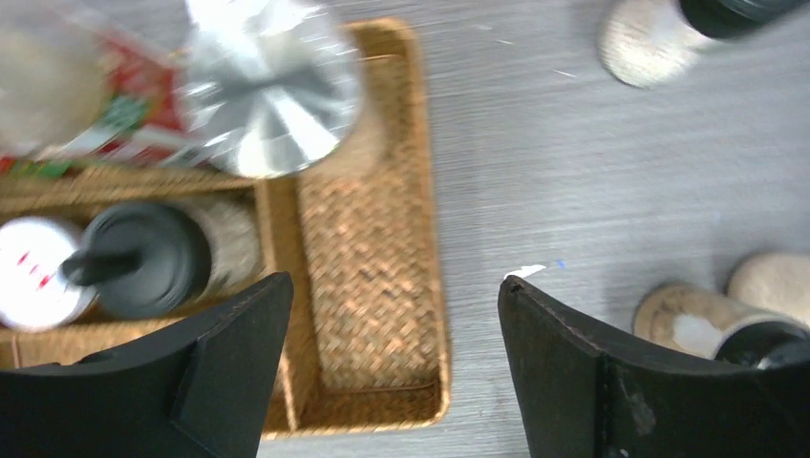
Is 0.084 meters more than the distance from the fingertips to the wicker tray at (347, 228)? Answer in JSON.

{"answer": false}

